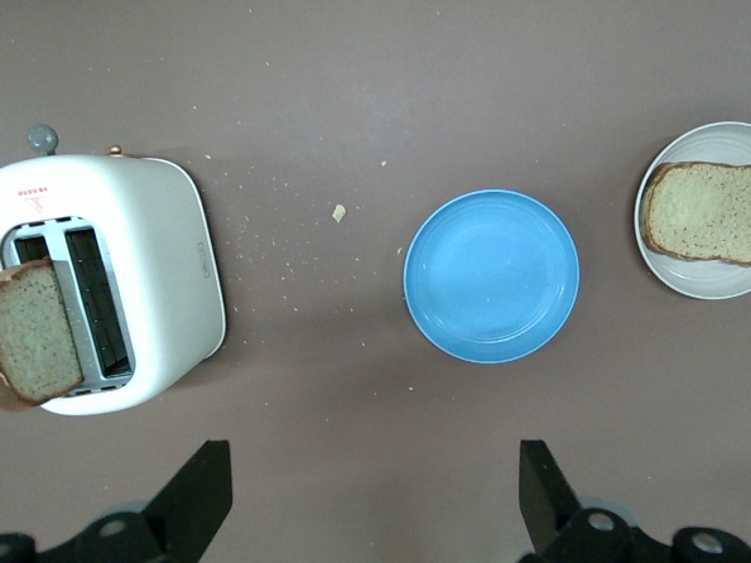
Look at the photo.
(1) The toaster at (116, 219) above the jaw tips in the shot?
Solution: yes
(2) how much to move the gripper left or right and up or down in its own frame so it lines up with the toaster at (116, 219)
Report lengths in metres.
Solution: 0.228 m to the left / 0.079 m up
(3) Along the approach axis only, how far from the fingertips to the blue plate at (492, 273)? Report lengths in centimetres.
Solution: 40.9 cm
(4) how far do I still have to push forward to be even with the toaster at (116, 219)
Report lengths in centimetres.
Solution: 24.0 cm
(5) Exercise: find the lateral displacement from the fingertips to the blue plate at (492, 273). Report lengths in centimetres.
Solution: 10.8 cm to the right
